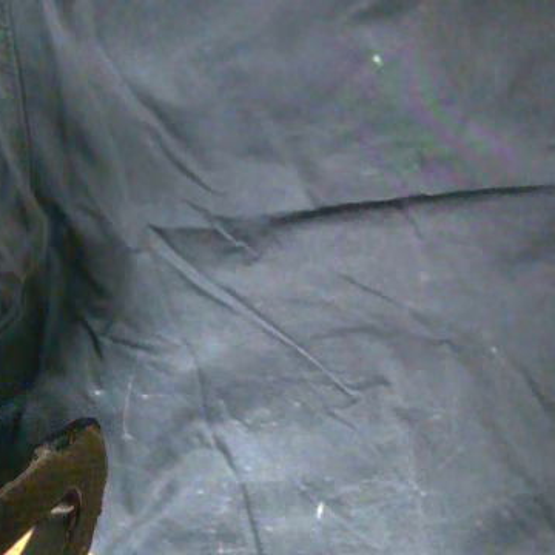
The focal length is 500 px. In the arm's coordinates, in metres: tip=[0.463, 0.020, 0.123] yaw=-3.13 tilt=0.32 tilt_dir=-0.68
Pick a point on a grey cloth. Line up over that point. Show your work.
Grey cloth: at (281, 210)
Spot straight below the gripper: (406, 289)
Gap right in the picture ≈ -0.058 m
Gap up in the picture ≈ 0.033 m
Picture right, in the arm's axes = (cos(yaw), sin(yaw)) = (cos(-3.13), sin(-3.13)) = (-1.000, -0.012)
Picture up, in the arm's axes = (-sin(yaw), cos(yaw)) = (0.012, -1.000)
Move = gap right * picture right + gap up * picture up = -0.058 * (-1.000, -0.012) + 0.033 * (0.012, -1.000) = (0.058, -0.032) m
Goal = tip + move = (0.463, 0.020) + (0.058, -0.032) = (0.521, -0.012) m
Distance to move = sqrt(0.058^2 + (-0.032)^2) = 0.066 m
Lined up to begin with (within 0.02 m)? 0.066 >= 0.02, so no
